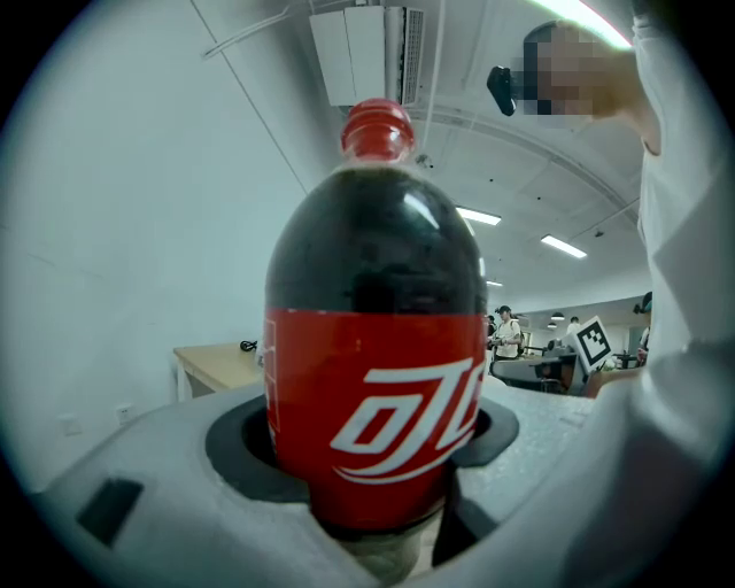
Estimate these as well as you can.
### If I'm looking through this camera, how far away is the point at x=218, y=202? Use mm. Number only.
710

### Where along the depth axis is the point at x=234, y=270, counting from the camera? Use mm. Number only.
940

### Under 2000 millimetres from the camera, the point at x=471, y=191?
No.

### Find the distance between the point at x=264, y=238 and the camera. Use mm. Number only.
1156

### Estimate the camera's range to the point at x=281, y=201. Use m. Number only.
1.229

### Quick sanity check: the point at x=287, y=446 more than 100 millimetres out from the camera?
No.

